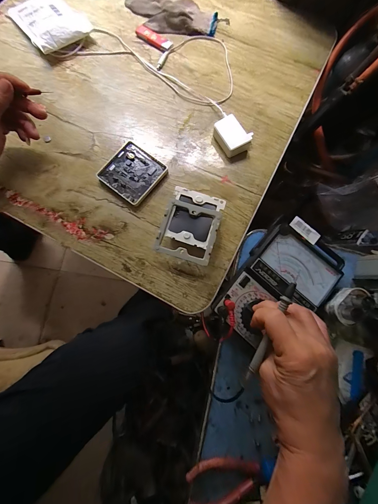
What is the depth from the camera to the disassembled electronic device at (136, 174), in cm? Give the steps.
Edge pixels: (149, 154), (114, 193)
True span across the view ≈ 8.9 cm
Span in the image = √((149 - 114)² + (193 - 154)²) = 52 px
Focal length ≈ 240 px
Distance = focal length · true span / span in the image = 240 · 8.9 / 52 = 41.1 cm
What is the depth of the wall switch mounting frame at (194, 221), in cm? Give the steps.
Edge pixels: (200, 193), (179, 259)
True span across the view ≈ 10.8 cm
Span in the image = √((200 - 179)² + (259 - 193)²) = 69 px
Distance = focal length · true span / span in the image = 240 · 10.8 / 69 = 37.6 cm
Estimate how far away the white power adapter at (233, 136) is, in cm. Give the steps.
Edge pixels: (221, 118), (244, 151)
True span across the view ≈ 7.1 cm
Span in the image = √((244 - 221)² + (151 - 118)²) = 40 px
Distance = focal length · true span / span in the image = 240 · 7.1 / 40 = 42.6 cm
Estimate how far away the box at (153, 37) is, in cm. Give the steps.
Edge pixels: (136, 28), (170, 48)
True span across the view ≈ 8.1 cm
Span in the image = √((170 - 136)² + (48 - 28)²) = 39 px
Distance = focal length · true span / span in the image = 240 · 8.1 / 39 = 49.8 cm
